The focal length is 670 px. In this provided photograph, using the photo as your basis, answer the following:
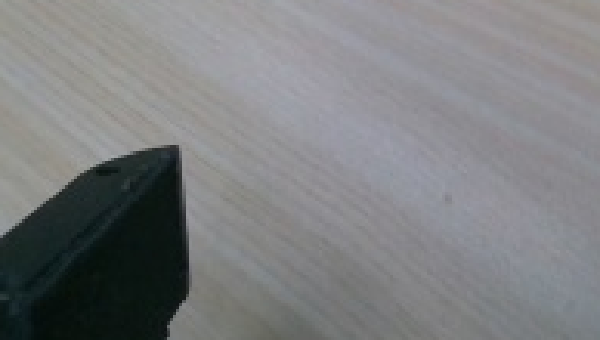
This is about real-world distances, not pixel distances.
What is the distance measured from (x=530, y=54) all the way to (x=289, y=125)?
52mm

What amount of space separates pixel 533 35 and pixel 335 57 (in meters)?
0.042

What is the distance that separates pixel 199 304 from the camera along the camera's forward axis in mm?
122

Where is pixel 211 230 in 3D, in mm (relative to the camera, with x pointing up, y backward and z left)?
(-11, -128, 15)

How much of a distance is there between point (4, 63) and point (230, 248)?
68 millimetres

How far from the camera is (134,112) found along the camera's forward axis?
0.142m

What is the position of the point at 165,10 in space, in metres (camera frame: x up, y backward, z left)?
(0.035, -0.153, 0.029)

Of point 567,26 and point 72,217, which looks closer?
point 72,217

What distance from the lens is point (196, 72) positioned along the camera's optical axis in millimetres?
144

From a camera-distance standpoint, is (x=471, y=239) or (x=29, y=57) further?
(x=29, y=57)

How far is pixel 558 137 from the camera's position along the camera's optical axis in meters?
0.124

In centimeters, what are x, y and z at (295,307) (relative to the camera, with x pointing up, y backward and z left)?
(-2.4, -11.9, 0.0)

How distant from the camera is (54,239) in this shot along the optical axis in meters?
0.069

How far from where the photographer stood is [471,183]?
0.403 ft

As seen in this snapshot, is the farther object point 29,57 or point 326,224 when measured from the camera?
point 29,57

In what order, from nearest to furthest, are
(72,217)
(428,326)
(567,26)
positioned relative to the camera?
(72,217)
(428,326)
(567,26)

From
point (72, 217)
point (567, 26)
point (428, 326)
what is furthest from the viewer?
point (567, 26)

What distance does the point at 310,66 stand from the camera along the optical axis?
14.0 centimetres

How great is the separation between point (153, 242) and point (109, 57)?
78 mm

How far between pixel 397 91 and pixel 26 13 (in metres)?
0.086

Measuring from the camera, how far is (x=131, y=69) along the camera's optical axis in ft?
0.482

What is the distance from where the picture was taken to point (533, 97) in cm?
12.8

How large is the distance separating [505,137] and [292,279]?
4.8 centimetres
